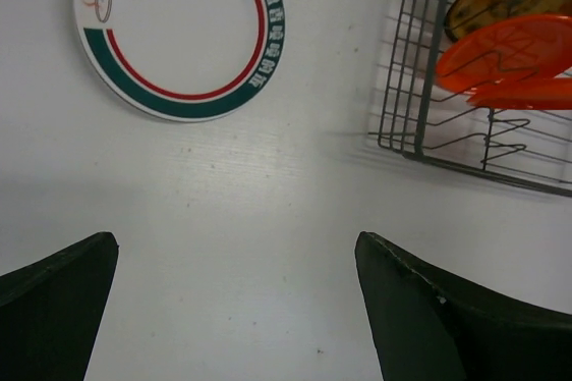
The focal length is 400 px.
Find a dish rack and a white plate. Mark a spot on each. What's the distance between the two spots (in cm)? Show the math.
Dish rack: at (518, 148), depth ≈ 57.1 cm
White plate: at (181, 25), depth ≈ 39.5 cm
Offset across the image ≈ 46.9 cm
Depth offset = 57.1 - 39.5 = 17.6 cm
Total distance = sqrt(offset across the image^2 + depth offset^2) = sqrt(46.9^2 + 17.6^2) = 50.1 cm
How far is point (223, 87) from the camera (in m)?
0.408
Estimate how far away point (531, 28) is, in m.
0.390
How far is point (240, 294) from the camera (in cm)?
45.0
